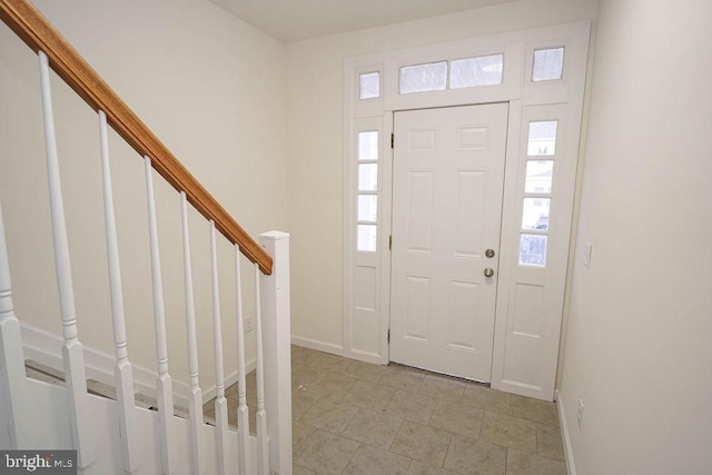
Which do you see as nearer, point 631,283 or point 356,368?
point 631,283

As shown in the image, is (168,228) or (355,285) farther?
(355,285)

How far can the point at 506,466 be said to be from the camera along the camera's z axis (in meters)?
1.85

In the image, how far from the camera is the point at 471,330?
261 cm

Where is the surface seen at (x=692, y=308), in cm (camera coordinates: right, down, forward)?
(76, 16, 77)

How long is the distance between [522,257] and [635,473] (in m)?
1.56

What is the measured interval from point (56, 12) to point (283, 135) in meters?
1.65

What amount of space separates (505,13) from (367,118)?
3.74 feet

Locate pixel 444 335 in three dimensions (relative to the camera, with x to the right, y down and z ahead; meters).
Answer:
(0.71, 0.78, 2.71)

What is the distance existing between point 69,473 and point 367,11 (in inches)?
109

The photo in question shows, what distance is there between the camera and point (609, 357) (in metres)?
1.30

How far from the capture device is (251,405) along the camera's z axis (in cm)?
236

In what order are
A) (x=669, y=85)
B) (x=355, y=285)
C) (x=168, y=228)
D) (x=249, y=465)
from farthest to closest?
1. (x=355, y=285)
2. (x=168, y=228)
3. (x=249, y=465)
4. (x=669, y=85)

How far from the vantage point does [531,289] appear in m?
2.40

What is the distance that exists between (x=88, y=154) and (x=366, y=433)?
85.4 inches

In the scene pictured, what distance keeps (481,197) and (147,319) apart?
2308mm

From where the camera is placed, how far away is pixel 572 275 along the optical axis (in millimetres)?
2240

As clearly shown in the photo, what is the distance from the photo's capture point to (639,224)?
3.66ft

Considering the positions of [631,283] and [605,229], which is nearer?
[631,283]

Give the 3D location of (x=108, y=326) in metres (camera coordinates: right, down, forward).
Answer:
(-1.29, 0.46, 1.76)

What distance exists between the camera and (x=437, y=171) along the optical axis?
8.36 ft

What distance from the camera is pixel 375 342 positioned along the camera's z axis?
116 inches

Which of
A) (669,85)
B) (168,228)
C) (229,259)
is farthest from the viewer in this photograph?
(229,259)
